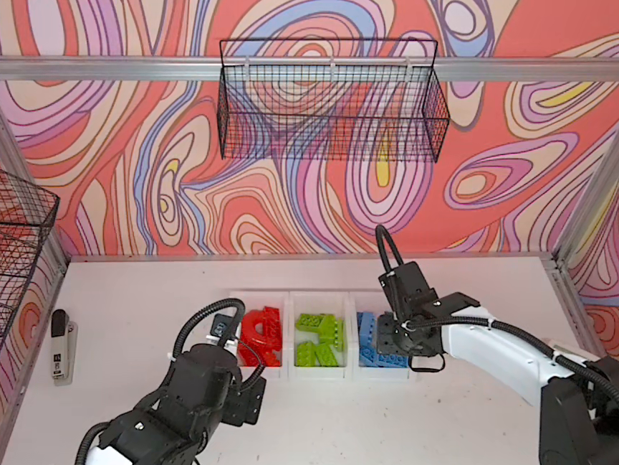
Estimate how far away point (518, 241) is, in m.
1.28
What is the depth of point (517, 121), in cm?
104.2
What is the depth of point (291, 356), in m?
0.98
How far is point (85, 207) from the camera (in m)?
1.18
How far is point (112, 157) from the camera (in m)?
1.08
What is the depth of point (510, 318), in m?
1.13
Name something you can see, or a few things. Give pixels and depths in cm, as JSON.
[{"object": "white black remote device", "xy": [64, 332], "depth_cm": 104.0}]
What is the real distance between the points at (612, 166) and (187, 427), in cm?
101.4
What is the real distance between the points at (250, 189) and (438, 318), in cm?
61.0
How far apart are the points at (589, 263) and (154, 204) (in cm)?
99.4
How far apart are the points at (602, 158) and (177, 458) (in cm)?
104.7
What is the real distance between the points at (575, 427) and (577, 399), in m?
0.03
